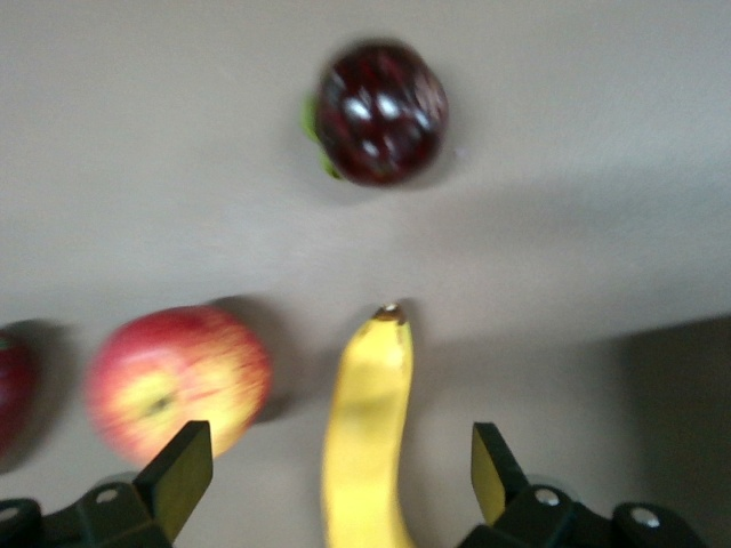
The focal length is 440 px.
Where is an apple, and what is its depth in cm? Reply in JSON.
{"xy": [176, 365], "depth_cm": 18.2}
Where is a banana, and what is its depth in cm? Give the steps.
Position in the image: (361, 508)
Opposite edges: (328, 426), (404, 425)
Size in pixels = √((404 − 328)² + (426 − 425)²) = 76 px
Real size ≈ 3.6 cm
Depth = focal length × real size ÷ size in pixels = 440 × 3.6 ÷ 76 = 20.8 cm
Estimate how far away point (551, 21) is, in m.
0.210
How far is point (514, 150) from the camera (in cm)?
21.8
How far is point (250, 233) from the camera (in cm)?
23.9
